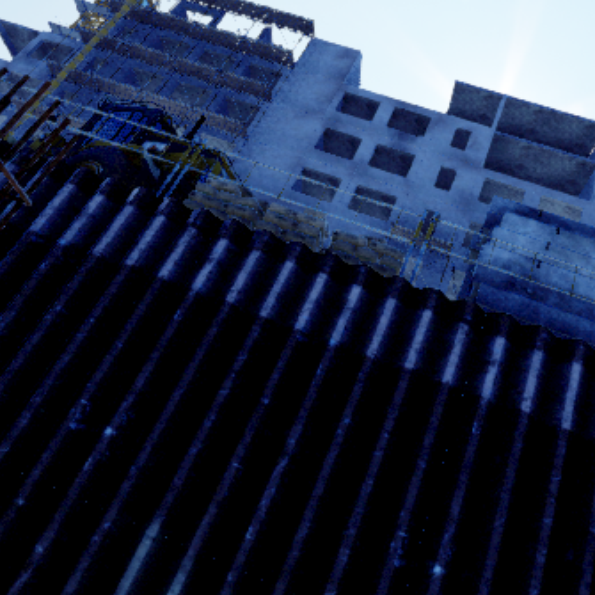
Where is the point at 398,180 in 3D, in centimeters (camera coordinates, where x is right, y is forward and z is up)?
(715, 3831, 815)

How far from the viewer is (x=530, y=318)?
801cm

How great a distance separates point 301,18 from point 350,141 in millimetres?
11335

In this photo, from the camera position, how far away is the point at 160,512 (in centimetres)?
649

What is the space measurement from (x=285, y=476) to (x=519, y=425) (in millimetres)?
2850

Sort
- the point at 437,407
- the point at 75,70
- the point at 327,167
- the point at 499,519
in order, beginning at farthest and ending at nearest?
the point at 75,70, the point at 327,167, the point at 437,407, the point at 499,519

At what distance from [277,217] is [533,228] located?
4170 mm

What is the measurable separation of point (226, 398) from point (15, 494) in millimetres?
2455

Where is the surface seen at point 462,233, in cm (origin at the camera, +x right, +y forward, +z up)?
(1096, 3612, 425)

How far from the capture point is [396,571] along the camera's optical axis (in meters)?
6.11

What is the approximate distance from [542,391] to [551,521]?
1548mm

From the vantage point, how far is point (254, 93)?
41842 millimetres

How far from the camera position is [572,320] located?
7975 mm

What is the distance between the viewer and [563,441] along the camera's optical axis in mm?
6571

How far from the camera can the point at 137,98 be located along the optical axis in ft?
137

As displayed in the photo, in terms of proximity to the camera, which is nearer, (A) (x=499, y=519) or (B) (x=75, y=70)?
(A) (x=499, y=519)

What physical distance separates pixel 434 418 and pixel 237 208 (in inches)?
193

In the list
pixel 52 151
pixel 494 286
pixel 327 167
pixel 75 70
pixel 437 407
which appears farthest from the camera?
pixel 75 70

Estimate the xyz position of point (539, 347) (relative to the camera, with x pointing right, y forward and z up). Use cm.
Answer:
(316, 712, -63)

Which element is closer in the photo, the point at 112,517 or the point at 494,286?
the point at 112,517

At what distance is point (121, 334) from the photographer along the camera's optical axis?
7.50 metres

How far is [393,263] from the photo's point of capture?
29.7 feet

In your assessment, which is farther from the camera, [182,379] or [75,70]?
[75,70]
